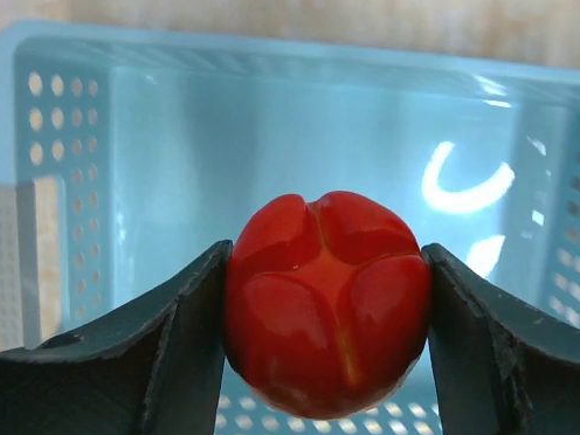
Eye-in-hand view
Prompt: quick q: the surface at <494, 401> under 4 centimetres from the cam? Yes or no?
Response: no

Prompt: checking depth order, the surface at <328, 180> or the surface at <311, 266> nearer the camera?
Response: That's the surface at <311, 266>.

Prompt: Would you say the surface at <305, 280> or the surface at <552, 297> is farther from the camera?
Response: Probably the surface at <552, 297>.

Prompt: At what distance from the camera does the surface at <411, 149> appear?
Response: Around 25.9 centimetres.

